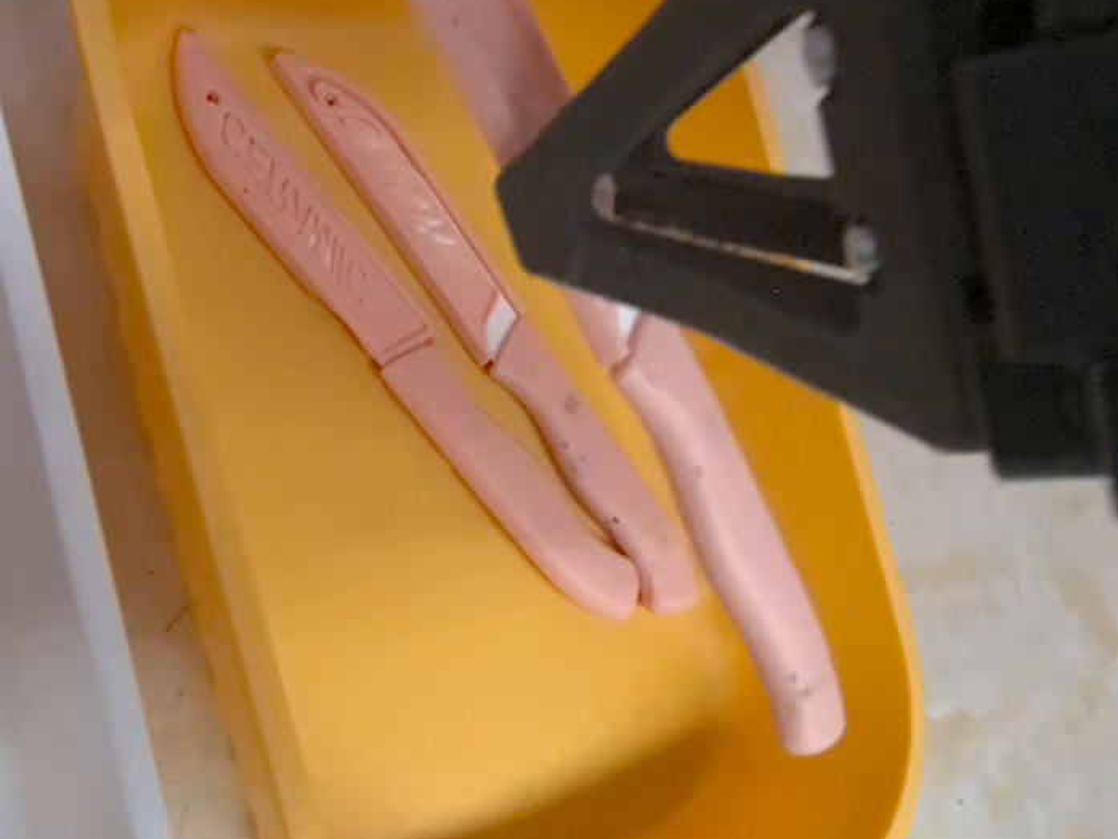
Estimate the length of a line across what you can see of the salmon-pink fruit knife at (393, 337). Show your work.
Actual size ≈ 16.9 cm
Edges: (174, 66), (621, 618)
Size in the image = √((621 - 174)² + (618 - 66)²) = 710 px
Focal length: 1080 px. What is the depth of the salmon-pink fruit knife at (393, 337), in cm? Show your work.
Depth = focal length · actual size / size in the image = 1080 · 16.9 / 710 = 25.7 cm
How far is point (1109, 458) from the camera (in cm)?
11.0
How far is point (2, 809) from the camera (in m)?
0.209
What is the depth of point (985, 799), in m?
0.380
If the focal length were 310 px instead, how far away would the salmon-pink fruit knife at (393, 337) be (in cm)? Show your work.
Depth = focal length · actual size / size in the image = 310 · 16.9 / 710 = 7.4 cm
